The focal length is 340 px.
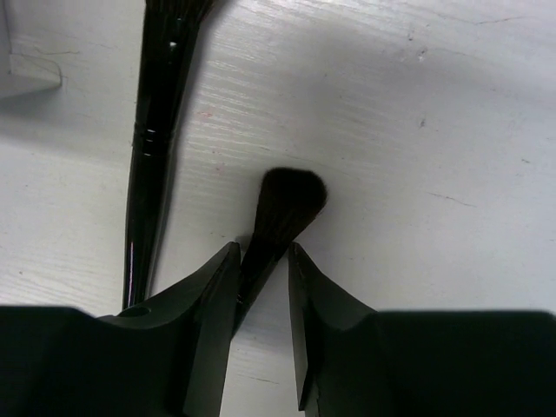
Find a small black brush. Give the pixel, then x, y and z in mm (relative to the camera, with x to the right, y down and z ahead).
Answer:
[291, 195], at (5, -7, 135)

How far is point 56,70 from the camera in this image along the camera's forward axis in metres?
0.122

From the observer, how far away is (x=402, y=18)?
0.346 feet

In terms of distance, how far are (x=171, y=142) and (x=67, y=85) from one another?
0.143ft

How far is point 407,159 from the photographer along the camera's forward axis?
12.6cm

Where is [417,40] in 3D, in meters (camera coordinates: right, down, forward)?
(0.045, -0.056, 0.108)

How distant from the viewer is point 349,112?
120mm

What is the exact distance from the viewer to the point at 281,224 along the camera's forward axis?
14.0 centimetres

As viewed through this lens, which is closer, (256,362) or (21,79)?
(21,79)

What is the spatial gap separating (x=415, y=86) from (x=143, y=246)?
0.124 metres

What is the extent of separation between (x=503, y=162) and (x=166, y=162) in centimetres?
12.5

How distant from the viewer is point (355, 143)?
0.125m

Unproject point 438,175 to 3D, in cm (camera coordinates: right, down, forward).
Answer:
(6.1, -1.5, 12.8)

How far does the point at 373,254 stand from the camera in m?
0.147

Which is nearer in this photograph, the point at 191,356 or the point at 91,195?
the point at 191,356

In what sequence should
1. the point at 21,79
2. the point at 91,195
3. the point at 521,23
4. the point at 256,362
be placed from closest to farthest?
the point at 521,23
the point at 21,79
the point at 91,195
the point at 256,362

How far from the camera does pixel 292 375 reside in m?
0.190

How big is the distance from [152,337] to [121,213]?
11.3cm
